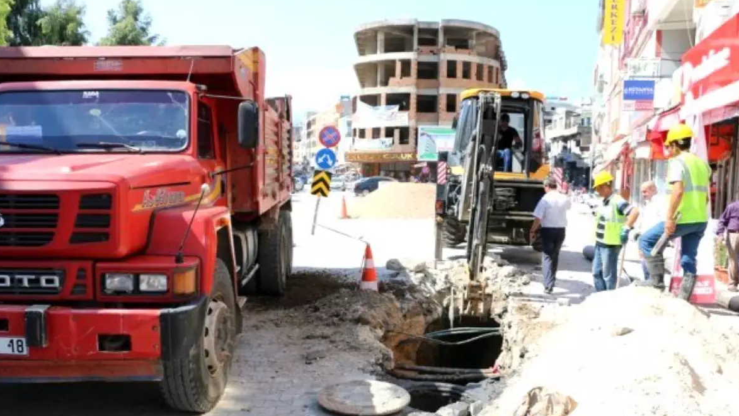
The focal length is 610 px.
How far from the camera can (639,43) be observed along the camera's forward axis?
24.0 m

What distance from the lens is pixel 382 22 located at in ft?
183

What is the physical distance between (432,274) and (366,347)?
3.97 m

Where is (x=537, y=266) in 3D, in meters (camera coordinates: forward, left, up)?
(10.99, -3.01, -1.06)

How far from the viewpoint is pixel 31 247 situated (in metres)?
3.67

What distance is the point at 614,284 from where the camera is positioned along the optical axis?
7799 mm

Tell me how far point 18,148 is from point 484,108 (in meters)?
5.89

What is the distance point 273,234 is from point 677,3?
548 inches

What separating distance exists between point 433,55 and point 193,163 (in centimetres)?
5348

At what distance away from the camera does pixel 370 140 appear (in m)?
55.3

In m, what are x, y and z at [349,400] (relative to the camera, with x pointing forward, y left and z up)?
(4.57, 0.15, -1.44)

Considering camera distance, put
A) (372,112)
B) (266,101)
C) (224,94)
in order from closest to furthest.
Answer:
(224,94) → (266,101) → (372,112)

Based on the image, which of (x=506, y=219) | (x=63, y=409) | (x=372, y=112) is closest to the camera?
(x=63, y=409)

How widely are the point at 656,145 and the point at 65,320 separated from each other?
13.7 meters

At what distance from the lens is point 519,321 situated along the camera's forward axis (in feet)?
23.6

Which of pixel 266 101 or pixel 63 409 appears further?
pixel 266 101

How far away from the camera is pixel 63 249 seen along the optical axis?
3663mm

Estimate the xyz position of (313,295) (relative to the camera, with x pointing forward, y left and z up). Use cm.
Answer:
(820, 75, -117)

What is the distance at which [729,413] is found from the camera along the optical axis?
3783mm

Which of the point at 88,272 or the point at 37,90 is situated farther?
the point at 37,90

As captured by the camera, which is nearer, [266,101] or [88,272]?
[88,272]

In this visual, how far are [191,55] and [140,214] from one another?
2130mm

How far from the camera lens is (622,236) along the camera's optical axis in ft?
24.7
